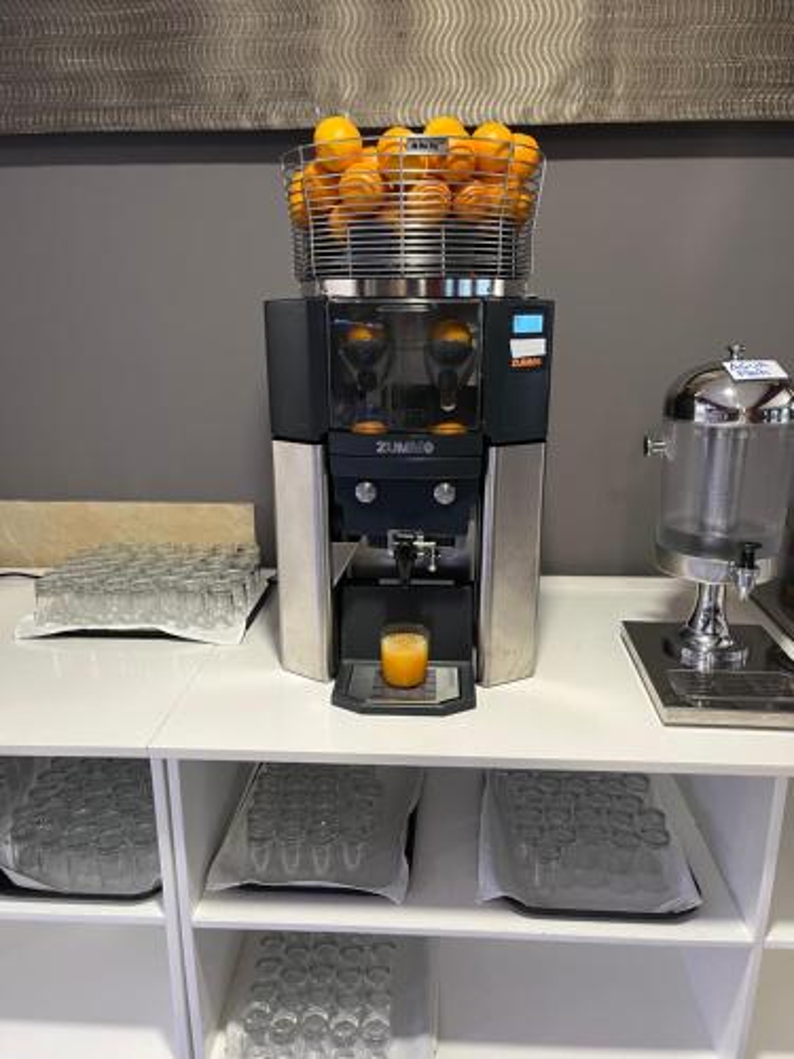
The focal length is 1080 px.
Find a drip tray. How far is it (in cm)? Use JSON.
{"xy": [405, 702], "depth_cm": 162.3}
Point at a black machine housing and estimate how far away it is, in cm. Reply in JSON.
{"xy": [409, 450], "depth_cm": 158.9}
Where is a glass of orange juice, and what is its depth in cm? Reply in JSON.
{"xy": [405, 655], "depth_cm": 165.9}
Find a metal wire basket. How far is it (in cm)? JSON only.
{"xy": [413, 208], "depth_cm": 154.5}
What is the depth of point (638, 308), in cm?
207.6
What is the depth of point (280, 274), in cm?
210.2
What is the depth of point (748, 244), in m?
2.031
